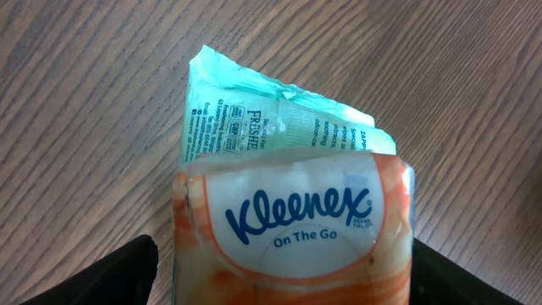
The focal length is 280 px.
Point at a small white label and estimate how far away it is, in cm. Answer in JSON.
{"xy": [298, 212], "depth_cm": 5.8}
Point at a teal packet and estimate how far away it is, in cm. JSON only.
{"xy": [249, 113], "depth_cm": 8.4}
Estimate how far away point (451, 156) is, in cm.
20.9
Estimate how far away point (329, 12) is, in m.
0.196
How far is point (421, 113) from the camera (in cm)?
20.6
